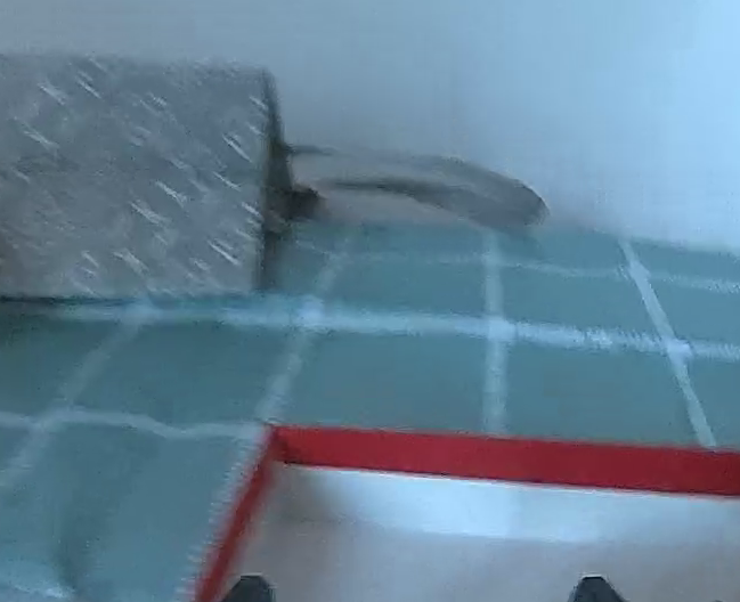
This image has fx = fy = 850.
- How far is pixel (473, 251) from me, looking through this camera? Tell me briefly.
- Looking through the camera, pixel (473, 251) is about 52.2 cm away.
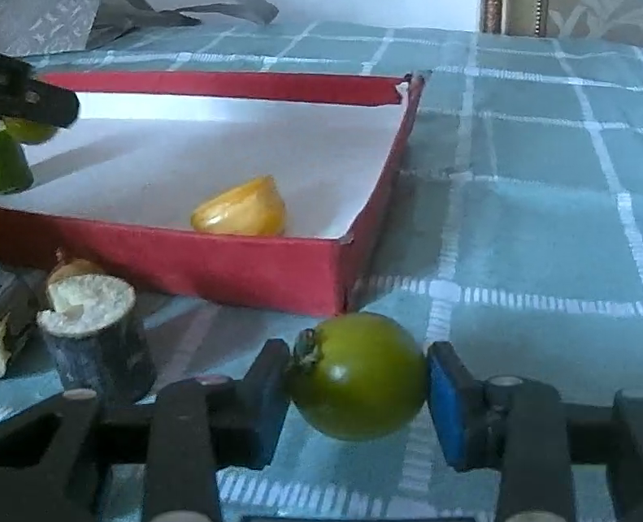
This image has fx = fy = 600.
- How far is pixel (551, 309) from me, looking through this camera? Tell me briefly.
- Looking through the camera, pixel (551, 309) is about 22.8 cm away.
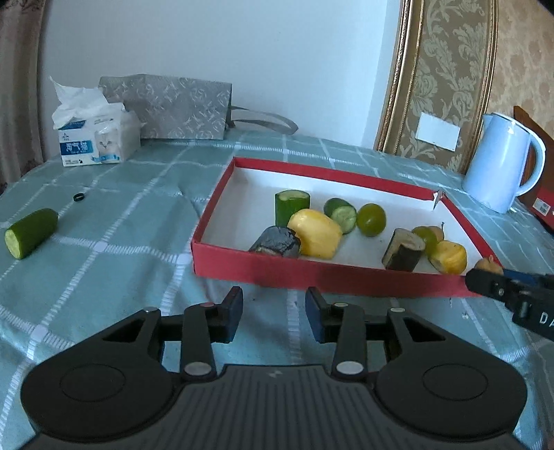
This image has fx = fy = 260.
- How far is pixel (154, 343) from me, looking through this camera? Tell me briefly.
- Looking through the camera, pixel (154, 343) is about 7.4 cm away.
